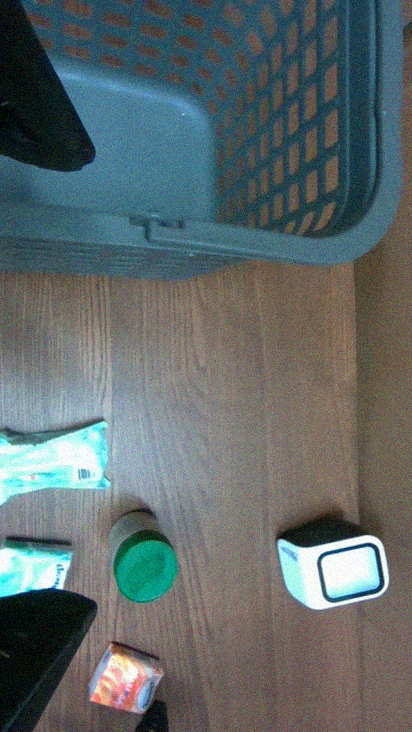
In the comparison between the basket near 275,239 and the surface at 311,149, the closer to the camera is the basket near 275,239.
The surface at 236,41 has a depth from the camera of 37.7 cm.
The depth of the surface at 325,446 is 56.5 cm.
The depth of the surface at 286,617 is 54.2 cm.
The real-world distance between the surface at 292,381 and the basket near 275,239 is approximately 34.9 cm.
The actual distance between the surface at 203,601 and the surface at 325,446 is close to 27.8 cm.
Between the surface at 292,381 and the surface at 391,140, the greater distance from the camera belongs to the surface at 292,381.
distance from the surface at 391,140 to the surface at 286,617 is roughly 59.8 cm
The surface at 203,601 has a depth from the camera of 49.7 cm.
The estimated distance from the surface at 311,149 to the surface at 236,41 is 15.2 cm.
